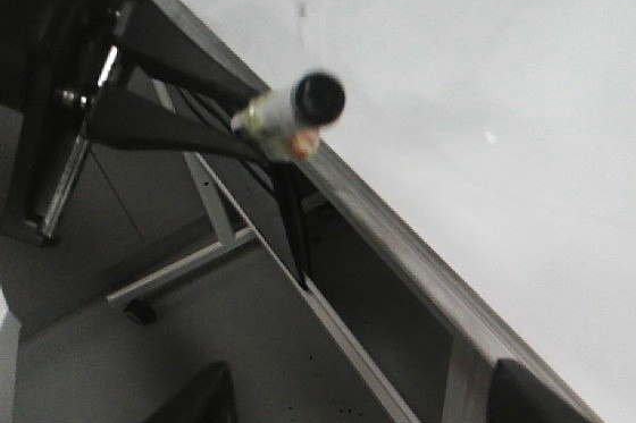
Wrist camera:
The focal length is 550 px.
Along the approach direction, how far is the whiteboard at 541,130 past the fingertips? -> Looks like 16.1 cm.
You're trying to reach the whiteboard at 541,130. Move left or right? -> Right, as far as I can tell.
